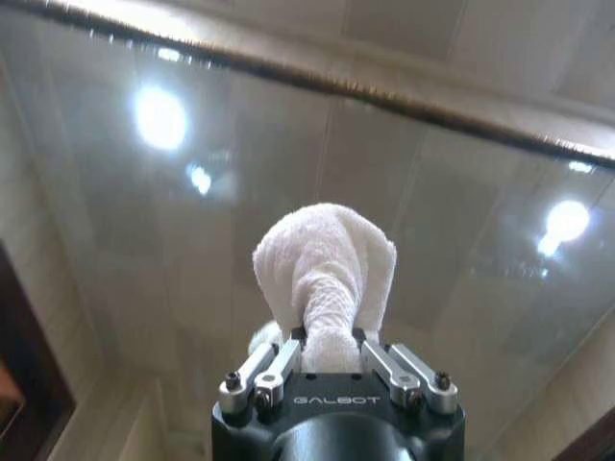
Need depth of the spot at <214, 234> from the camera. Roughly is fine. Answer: 101 cm.
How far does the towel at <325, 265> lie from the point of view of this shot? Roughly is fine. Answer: 20 cm.
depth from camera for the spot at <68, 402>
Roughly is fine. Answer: 122 cm.
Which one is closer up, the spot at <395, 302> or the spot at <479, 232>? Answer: The spot at <479, 232>.
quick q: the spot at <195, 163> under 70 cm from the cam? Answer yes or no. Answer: No.
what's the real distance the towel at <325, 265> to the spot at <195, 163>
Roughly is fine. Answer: 80 cm.
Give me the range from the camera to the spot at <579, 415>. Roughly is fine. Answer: 114 cm.
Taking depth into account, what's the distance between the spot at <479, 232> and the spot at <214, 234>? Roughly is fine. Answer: 82 cm.
